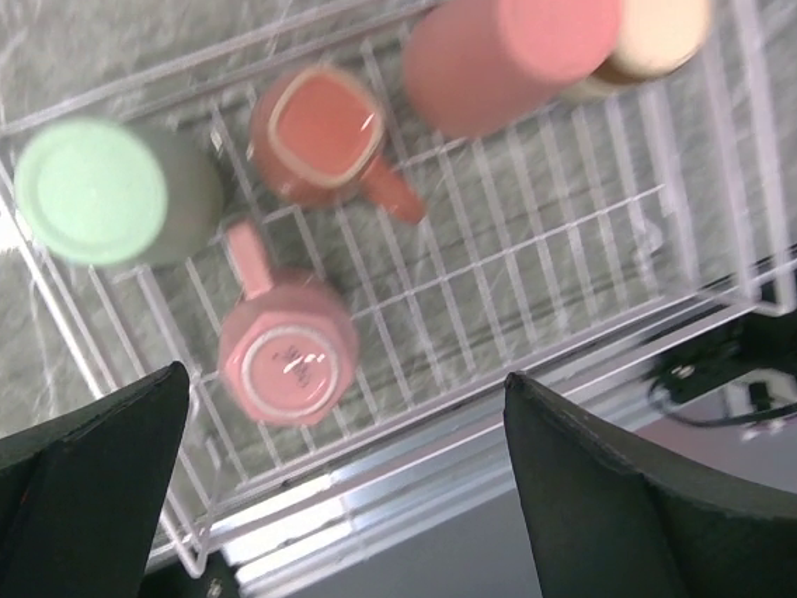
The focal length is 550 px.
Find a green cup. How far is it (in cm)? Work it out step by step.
Location: (111, 194)
Opposite edges: (118, 124), (118, 264)
Size in pixels = 264 - 124 = 140 px
True size ≈ 5.7 cm
Distance = focal length * true size / size in pixels = 550 * 5.7 / 140 = 22.4 cm
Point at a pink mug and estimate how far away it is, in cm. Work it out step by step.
Location: (289, 344)
Opposite edges: (225, 320), (354, 329)
Size in pixels = sqrt((354 - 225)^2 + (329 - 320)^2) = 129 px
True size ≈ 6.7 cm
Distance = focal length * true size / size in pixels = 550 * 6.7 / 129 = 28.6 cm
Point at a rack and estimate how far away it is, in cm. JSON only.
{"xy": [567, 232], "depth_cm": 45.0}
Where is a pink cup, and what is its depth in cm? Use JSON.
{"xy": [514, 40], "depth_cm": 24.1}
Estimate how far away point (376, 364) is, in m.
0.445
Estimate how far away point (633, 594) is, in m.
0.077
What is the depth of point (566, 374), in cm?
47.5
